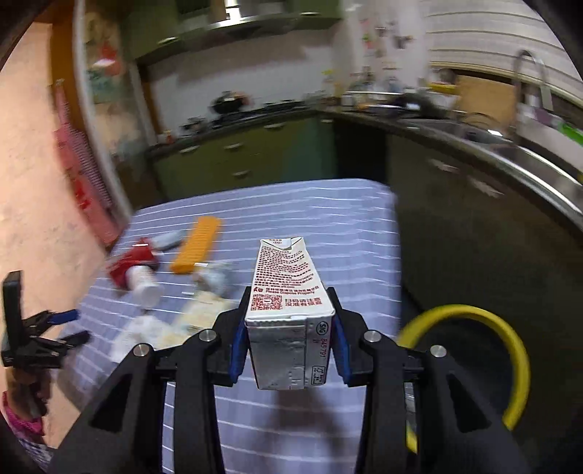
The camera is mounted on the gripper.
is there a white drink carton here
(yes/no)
yes

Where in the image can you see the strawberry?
can't see any strawberry

